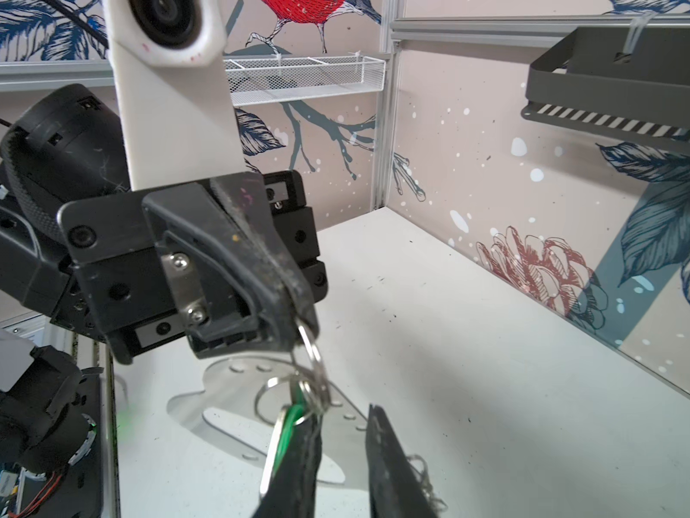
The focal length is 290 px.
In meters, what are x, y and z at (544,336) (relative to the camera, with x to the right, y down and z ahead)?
(0.352, 0.128, 0.517)

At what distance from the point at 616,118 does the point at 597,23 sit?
144 mm

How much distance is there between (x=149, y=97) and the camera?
0.347 ft

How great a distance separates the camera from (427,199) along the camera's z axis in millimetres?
784

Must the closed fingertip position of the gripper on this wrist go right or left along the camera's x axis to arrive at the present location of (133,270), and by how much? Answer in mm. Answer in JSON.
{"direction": "left", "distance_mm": 83}

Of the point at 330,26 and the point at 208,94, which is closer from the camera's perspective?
the point at 208,94

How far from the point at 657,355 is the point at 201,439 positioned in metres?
0.713

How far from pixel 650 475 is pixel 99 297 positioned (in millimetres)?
581

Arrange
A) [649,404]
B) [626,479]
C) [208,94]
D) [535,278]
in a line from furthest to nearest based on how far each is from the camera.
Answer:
1. [535,278]
2. [649,404]
3. [626,479]
4. [208,94]

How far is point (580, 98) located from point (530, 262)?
344 millimetres

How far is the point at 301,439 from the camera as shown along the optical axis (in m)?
0.078

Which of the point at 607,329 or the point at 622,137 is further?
the point at 607,329

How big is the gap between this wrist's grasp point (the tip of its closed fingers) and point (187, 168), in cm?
10.9

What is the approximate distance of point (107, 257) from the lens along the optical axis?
0.354ft

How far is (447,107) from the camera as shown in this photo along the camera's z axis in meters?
0.651

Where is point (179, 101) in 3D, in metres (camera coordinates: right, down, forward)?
(-0.064, -0.057, 0.112)

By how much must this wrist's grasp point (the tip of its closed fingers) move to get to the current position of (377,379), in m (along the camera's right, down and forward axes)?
(0.053, 0.125, 0.358)

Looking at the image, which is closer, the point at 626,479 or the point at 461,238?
the point at 626,479

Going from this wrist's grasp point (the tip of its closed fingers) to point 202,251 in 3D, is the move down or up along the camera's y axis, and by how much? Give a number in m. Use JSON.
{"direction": "up", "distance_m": 0.051}

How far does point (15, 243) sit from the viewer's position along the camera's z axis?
16.6 centimetres

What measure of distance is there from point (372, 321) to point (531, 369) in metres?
0.264

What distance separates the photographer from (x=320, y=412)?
0.098 meters

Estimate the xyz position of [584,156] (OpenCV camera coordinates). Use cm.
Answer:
(40.1, -16.0, 48.6)

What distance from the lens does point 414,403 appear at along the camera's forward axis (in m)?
0.426

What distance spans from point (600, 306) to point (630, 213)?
6.38 inches

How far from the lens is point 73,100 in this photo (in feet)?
0.492

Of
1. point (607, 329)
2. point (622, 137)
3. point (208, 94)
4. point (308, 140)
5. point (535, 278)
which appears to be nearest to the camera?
point (208, 94)
